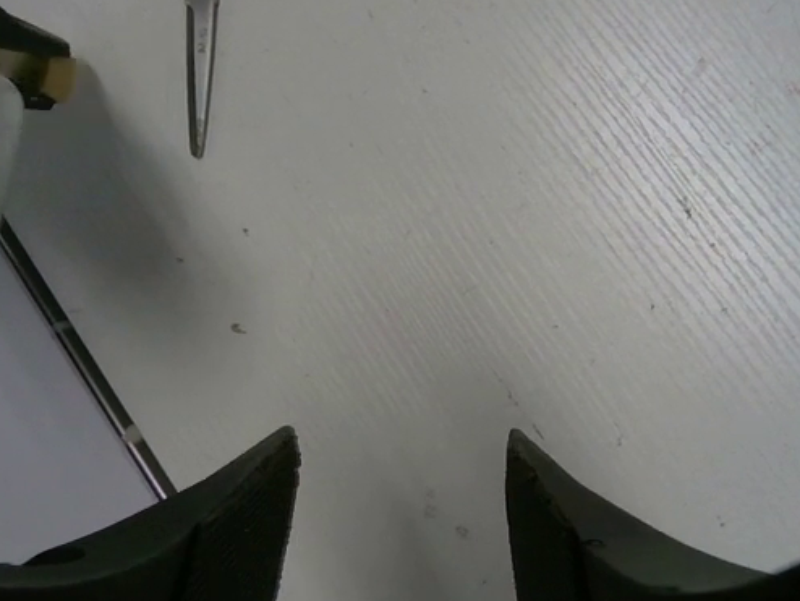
> Current distance from fingertips to the scissors?
A. 23 centimeters
B. 37 centimeters
A.
